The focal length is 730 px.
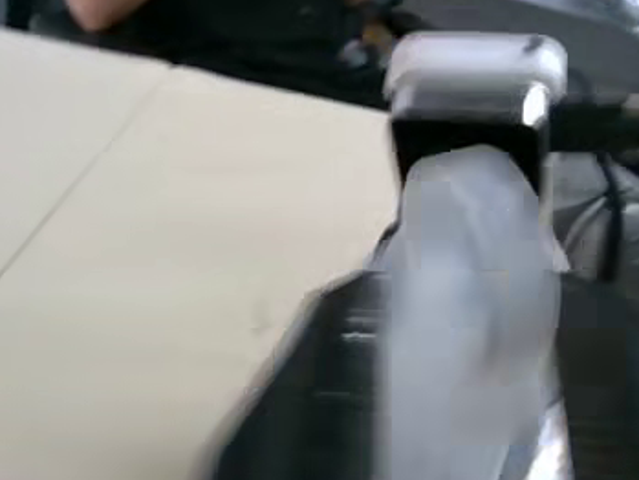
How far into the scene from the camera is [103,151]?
56.3 centimetres

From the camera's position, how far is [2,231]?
457 mm

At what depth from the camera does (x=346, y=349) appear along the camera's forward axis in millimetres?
93

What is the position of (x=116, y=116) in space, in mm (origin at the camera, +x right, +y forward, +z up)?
(-166, 617, 102)

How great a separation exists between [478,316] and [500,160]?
4.3cm

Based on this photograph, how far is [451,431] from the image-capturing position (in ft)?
0.317

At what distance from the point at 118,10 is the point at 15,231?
58.8 cm

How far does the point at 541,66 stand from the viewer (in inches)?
6.47

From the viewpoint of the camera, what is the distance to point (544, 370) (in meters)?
0.098

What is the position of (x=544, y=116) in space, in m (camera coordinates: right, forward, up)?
(0.051, 0.161, 0.028)

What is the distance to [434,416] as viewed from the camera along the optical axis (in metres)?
0.097

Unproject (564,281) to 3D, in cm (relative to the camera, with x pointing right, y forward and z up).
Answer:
(3.5, 10.0, -0.6)

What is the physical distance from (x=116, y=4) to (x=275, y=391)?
961 millimetres

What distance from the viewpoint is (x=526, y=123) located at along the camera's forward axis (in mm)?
157

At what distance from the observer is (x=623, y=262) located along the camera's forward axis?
11.42 inches

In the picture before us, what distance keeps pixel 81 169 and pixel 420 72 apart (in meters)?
0.414
